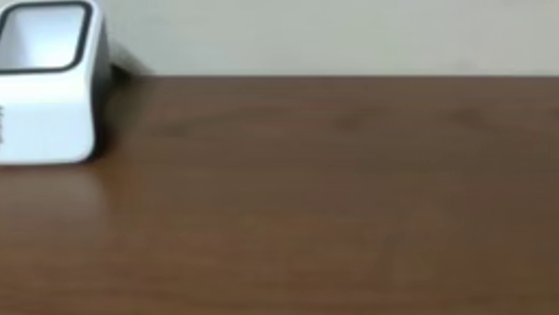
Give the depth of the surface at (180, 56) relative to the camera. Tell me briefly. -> The range from the camera to the surface at (180, 56) is 619 millimeters.
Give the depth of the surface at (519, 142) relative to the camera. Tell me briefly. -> The range from the camera to the surface at (519, 142) is 512 millimeters.
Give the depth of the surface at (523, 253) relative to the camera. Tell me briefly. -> The range from the camera to the surface at (523, 253) is 398 millimeters.
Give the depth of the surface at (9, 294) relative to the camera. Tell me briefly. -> The range from the camera to the surface at (9, 294) is 371 millimeters.
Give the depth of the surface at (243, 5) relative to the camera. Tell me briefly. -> The range from the camera to the surface at (243, 5) is 593 millimeters.
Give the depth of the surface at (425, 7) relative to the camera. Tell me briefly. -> The range from the camera to the surface at (425, 7) is 586 millimeters.
